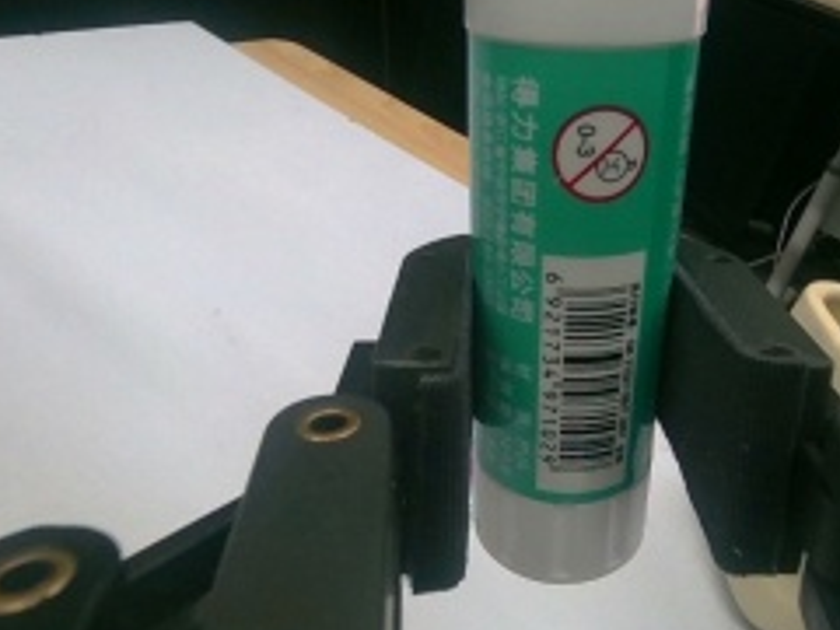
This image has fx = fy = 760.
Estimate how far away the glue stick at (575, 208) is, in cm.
8.3
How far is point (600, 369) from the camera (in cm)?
8.8
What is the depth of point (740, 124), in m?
1.724
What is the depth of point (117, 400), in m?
0.286
